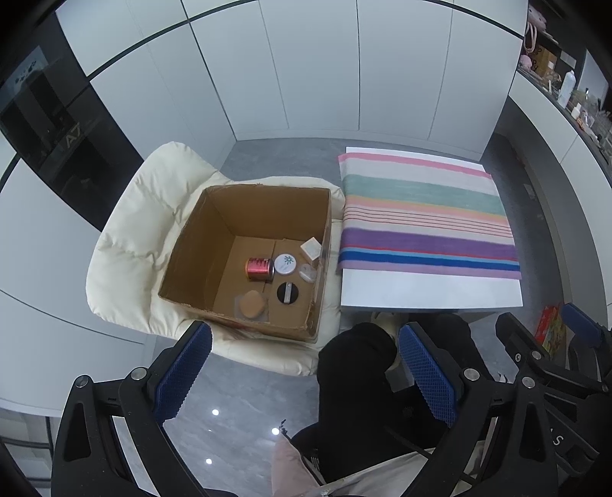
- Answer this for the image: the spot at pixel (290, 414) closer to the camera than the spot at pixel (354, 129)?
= yes
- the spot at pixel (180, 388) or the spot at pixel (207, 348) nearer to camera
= spot at pixel (180, 388)
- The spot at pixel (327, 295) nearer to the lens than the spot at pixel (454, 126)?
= yes
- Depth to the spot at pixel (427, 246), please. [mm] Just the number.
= 559
